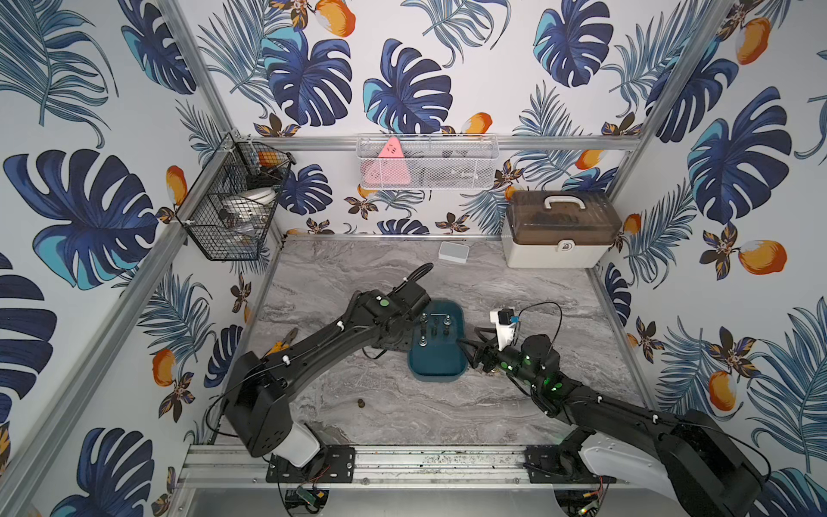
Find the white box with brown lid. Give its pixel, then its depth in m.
(542, 229), 1.046 m
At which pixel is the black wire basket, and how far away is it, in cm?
(230, 208), 82.6 cm
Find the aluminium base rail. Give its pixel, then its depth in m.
(396, 465), 0.773 m
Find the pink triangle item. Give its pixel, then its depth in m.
(391, 168), 0.935 m
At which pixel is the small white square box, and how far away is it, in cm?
(455, 252), 117.4 cm
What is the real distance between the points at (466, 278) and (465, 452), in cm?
53.5
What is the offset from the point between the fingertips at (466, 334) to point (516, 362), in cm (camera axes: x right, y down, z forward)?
9.4, 4.2, -10.7
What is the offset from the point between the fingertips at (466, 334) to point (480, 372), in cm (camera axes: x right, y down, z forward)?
5.5, 12.6, 9.5
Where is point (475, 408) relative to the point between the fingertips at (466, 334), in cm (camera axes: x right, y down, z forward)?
3.0, 20.2, 3.3
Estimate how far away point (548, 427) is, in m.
0.816
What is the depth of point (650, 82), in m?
0.841
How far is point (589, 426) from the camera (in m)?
0.583
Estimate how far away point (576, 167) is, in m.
1.041
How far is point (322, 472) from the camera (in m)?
0.742
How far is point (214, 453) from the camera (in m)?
0.787
